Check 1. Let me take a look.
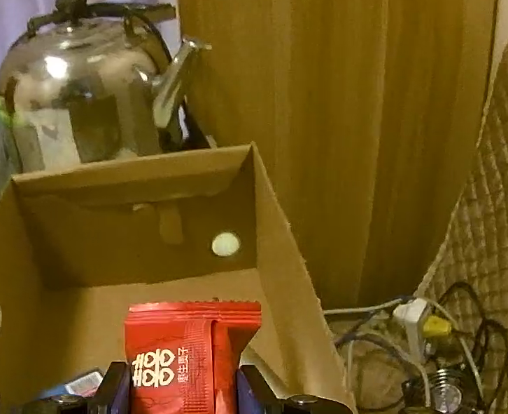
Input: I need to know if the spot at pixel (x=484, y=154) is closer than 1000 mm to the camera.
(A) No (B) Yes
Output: B
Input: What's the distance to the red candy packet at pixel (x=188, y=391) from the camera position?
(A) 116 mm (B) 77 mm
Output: A
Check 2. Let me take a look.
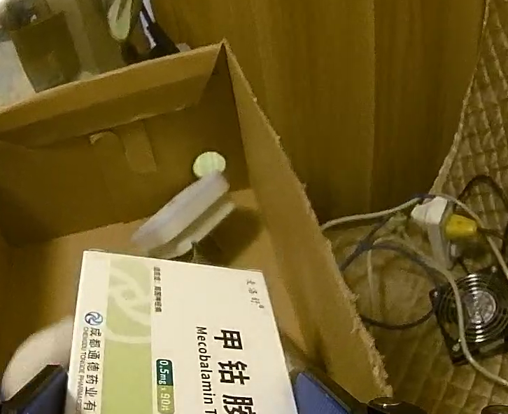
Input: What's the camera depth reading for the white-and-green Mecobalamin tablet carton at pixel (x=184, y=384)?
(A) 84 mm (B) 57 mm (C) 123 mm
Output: C
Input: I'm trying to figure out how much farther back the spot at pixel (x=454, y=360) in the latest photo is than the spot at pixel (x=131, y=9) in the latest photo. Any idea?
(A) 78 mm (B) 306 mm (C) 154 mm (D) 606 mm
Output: C
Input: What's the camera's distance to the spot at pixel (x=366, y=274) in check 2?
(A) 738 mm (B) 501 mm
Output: A
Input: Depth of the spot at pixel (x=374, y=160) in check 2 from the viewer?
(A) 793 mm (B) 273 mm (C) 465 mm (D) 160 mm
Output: A
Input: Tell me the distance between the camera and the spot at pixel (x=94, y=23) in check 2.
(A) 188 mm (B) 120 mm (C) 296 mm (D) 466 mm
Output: D
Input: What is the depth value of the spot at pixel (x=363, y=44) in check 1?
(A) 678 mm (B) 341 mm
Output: A
